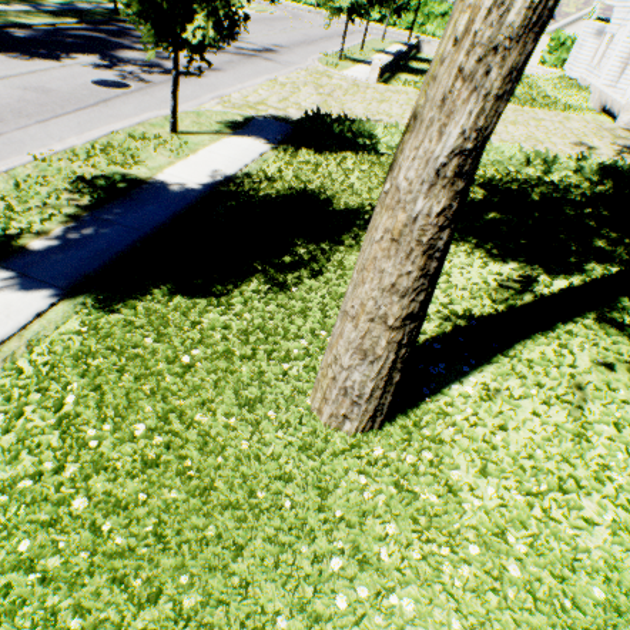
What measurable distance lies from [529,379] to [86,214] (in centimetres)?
686

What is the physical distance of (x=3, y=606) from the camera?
307cm

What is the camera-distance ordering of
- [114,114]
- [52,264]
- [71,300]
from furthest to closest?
[114,114] > [52,264] > [71,300]

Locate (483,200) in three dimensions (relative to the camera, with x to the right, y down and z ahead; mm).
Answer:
(3494, -2399, 9372)

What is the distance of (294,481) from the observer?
4.02 meters

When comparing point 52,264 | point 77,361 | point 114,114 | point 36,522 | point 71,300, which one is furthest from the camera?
point 114,114

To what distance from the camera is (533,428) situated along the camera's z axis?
15.3 ft

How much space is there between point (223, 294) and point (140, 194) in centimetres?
331

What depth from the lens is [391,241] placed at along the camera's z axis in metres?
3.36

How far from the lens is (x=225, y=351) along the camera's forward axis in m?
5.27

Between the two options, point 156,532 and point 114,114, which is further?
point 114,114

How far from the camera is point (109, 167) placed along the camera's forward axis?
8.67 m

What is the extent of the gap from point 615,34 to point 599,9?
304cm

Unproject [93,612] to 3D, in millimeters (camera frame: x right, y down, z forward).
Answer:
(-1482, 1973, 3141)

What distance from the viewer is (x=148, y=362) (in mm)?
4982

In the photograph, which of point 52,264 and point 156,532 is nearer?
point 156,532

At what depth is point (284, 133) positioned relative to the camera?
12.5 meters

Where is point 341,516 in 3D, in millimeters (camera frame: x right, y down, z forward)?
(212, 1624, 3801)

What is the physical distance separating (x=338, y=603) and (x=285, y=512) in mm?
750

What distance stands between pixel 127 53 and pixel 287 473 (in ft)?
59.4

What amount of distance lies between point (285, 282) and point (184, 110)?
8.40m

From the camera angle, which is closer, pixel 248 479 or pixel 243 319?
pixel 248 479

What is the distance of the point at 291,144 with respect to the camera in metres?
11.8
